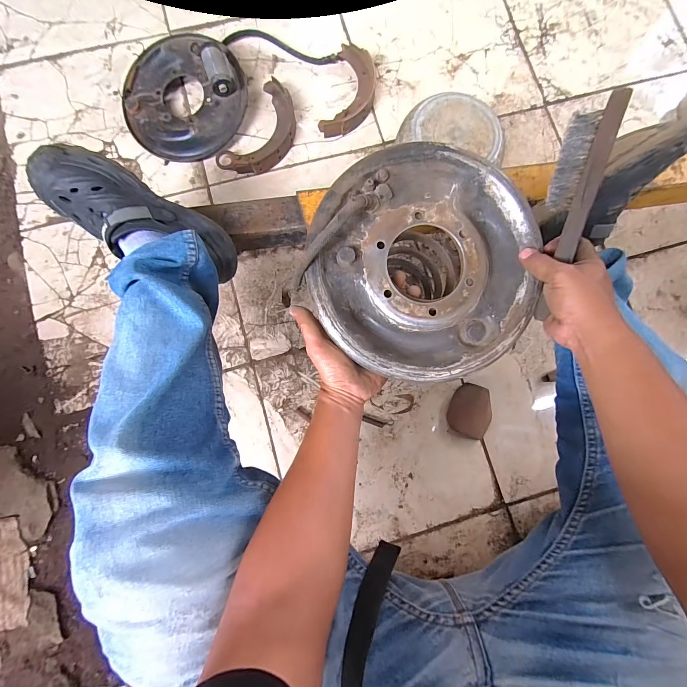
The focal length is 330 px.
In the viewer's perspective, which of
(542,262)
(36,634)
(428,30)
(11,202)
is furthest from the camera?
(428,30)

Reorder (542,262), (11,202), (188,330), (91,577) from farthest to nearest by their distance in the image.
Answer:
(11,202) → (188,330) → (542,262) → (91,577)

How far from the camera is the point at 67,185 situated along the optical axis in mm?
423

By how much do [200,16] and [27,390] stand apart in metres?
0.893

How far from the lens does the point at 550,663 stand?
0.293m

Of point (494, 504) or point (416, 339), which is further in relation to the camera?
point (494, 504)

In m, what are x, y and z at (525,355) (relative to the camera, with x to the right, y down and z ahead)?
(0.380, 0.025, 0.683)

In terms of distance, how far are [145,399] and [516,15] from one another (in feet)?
3.707

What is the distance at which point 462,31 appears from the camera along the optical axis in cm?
76.7

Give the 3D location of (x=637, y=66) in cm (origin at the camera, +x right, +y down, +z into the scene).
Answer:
(69.4, -65.4, 77.0)

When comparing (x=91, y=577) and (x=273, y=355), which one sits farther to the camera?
(x=273, y=355)

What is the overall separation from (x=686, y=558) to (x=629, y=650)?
0.431 feet

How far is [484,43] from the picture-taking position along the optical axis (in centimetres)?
76.5

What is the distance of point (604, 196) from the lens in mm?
448

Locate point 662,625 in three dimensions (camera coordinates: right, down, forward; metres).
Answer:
(0.282, 0.250, 0.288)

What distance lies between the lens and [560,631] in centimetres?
30.0

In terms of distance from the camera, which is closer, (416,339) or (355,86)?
(416,339)

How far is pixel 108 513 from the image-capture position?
0.256 m

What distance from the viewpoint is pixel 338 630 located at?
0.295 m

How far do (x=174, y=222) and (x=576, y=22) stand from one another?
1.040 meters

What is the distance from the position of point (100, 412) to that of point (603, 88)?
1163 mm

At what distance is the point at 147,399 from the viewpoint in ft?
1.056

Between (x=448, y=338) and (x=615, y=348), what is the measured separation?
6.08 inches
